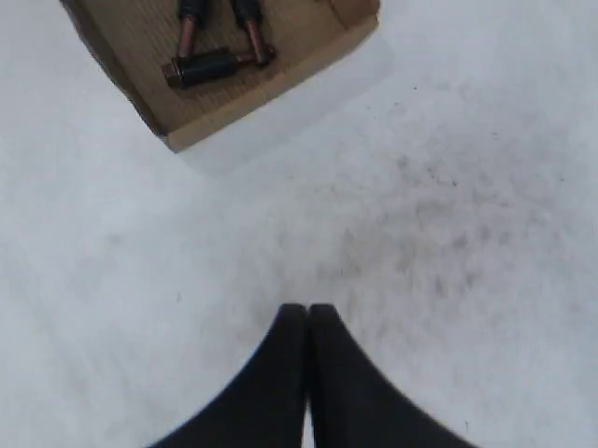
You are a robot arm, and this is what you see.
From the camera's viewpoint, is the spot at x=518, y=61 closer in than the spot at x=129, y=224?
No.
From the camera's viewpoint, is the spot at x=499, y=57 closer in than the spot at x=82, y=220?
No.
What depth does the camera see the spot at x=557, y=290 at?
35.6 cm or so.
Does the spot at x=351, y=245 lie beyond 20 cm of the camera?
Yes.
